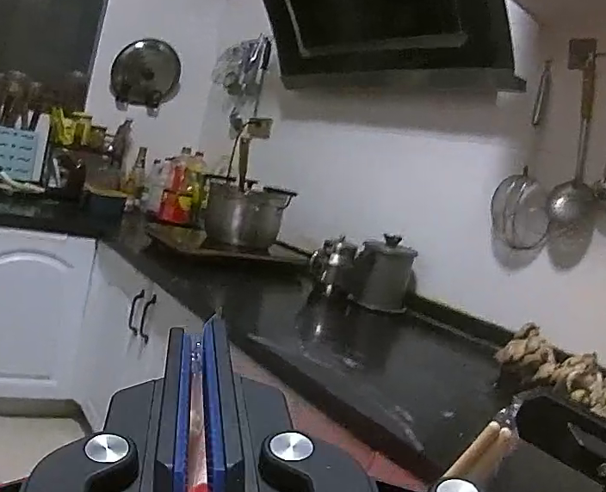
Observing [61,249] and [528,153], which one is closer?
[528,153]

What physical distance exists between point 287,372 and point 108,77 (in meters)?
1.68

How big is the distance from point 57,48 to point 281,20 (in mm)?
998

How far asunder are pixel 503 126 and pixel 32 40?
1.81 meters

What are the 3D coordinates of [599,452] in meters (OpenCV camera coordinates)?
(0.103, 0.068, 0.148)

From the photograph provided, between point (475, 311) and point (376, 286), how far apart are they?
0.25m

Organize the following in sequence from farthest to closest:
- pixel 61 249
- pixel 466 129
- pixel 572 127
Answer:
pixel 61 249 → pixel 466 129 → pixel 572 127

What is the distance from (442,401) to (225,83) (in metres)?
1.72

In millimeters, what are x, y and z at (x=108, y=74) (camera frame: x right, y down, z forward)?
(-778, -709, 1991)

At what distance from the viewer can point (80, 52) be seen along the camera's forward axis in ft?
6.47

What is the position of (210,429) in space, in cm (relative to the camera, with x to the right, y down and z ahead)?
(-1.4, 3.1, 8.4)

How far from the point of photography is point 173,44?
6.940 ft

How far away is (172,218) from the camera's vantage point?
1822 millimetres

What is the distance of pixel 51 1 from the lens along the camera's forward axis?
1.87m

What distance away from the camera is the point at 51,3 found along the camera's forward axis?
187.4 cm

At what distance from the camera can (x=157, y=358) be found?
118.9 centimetres

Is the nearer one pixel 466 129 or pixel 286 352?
pixel 286 352

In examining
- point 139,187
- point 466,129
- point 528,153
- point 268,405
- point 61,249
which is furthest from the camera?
point 139,187

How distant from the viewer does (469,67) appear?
1.13 metres

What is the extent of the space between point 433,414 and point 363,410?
0.346ft

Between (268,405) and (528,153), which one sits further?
(528,153)

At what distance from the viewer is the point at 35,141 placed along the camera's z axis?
6.082ft

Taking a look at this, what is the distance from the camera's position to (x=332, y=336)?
95.9 centimetres
